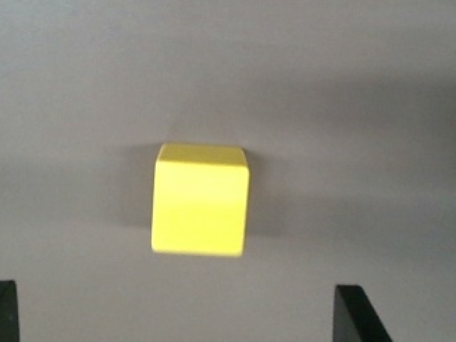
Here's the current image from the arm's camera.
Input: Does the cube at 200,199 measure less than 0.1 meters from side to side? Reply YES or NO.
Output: YES
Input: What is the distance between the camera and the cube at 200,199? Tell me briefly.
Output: Measured from the camera, the cube at 200,199 is 0.280 meters away.
